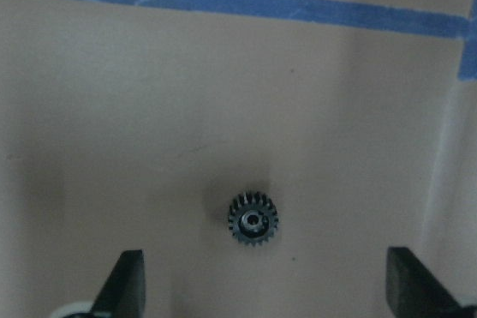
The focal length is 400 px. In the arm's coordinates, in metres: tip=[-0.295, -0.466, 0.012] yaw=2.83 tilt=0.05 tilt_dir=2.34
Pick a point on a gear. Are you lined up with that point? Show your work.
Gear: pixel (253, 219)
Where the gripper would land: (259, 242)
Error right in the image ~ -0.002 m
Error up in the image ~ 0.009 m
Image right, in the arm's axes = (cos(yaw), sin(yaw)) = (cos(2.83), sin(2.83)) = (-0.952, 0.307)
Image up, in the arm's axes = (-sin(yaw), cos(yaw)) = (-0.307, -0.952)
Move = error right * image right + error up * image up = -0.002 * (-0.952, 0.307) + 0.009 * (-0.307, -0.952) = (-0.001, -0.009) m
Target = tip + move = (-0.295, -0.466) + (-0.001, -0.009) = (-0.296, -0.475) m
Distance to move = sqrt((-0.001)**2 + (-0.009)**2) = 0.009 m
Lined up (within 0.02 m)? 0.009 < 0.02, so yes
